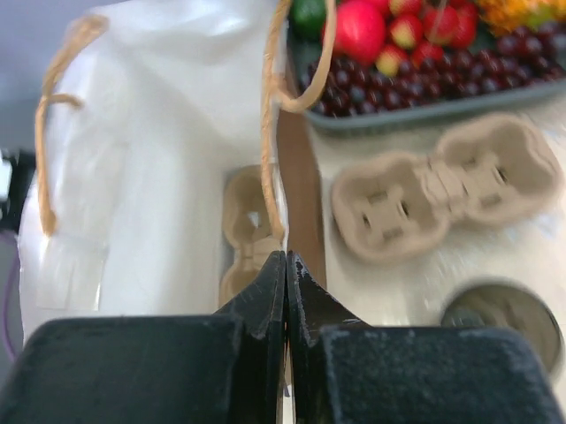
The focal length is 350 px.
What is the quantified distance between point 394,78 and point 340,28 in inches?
3.52

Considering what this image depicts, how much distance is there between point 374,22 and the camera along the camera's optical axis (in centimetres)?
41.9

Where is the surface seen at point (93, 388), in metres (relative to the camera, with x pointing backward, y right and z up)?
(-0.030, -0.017, -0.015)

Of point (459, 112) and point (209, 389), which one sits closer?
point (209, 389)

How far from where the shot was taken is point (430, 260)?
1.267ft

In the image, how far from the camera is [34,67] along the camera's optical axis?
0.565 m

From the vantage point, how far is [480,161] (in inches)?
14.74

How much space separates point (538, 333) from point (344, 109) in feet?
0.959

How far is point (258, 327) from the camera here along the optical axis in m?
0.072

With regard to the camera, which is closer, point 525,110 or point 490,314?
point 490,314

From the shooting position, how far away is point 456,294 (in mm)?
304

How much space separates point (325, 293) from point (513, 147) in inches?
13.53

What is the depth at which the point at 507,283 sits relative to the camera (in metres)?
0.285

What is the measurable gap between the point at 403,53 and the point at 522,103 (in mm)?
150

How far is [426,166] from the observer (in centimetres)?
35.4

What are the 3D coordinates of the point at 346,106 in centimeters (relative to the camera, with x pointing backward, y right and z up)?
(-40.6, 6.6, 13.0)
